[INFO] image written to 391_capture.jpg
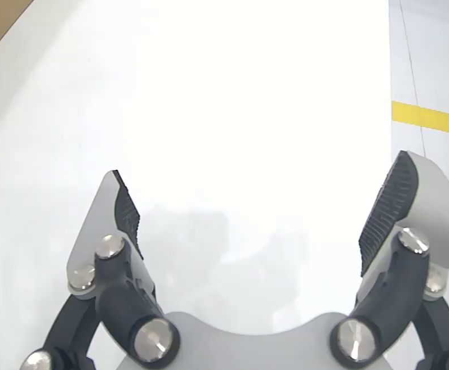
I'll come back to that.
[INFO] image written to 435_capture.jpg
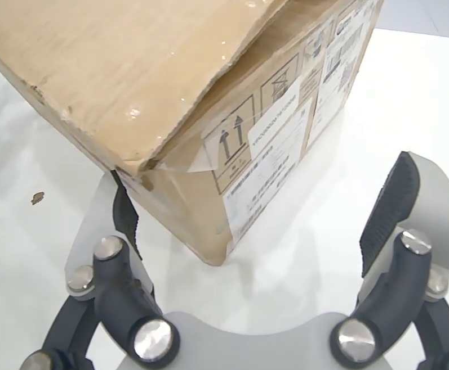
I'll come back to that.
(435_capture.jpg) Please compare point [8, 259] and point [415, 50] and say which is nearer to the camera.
point [8, 259]
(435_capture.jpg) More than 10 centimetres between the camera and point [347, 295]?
yep
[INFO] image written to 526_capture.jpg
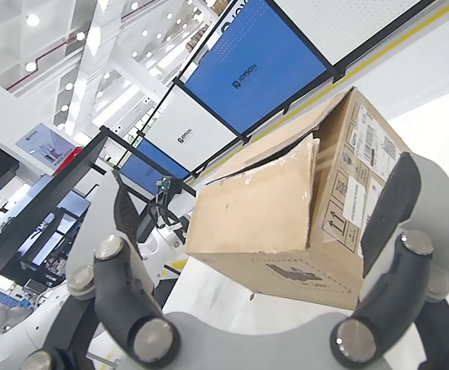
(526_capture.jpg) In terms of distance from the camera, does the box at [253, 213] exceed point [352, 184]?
yep
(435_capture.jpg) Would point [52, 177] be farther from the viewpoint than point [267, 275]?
yep
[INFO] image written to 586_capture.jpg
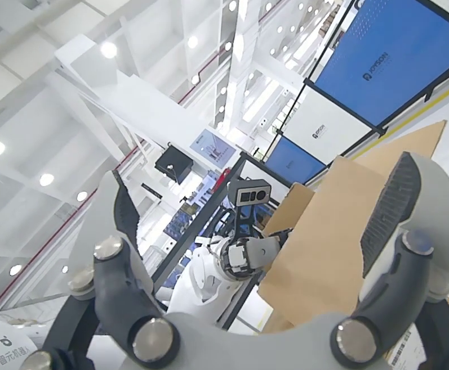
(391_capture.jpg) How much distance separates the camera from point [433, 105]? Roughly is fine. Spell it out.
one hundred two centimetres
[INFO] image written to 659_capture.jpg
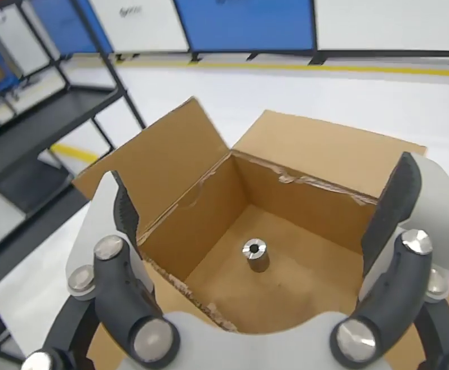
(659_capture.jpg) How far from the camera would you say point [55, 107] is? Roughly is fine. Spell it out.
ninety-seven centimetres
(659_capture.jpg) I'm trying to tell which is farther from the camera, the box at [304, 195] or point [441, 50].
point [441, 50]
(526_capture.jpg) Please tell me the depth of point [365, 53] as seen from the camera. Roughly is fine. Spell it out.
two hundred ten centimetres
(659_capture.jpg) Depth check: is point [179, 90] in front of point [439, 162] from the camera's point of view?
nope
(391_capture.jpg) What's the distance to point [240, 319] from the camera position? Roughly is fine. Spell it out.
twenty-two centimetres
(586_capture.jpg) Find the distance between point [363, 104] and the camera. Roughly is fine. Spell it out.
two hundred eighty centimetres
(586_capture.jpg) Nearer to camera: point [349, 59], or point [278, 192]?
point [278, 192]
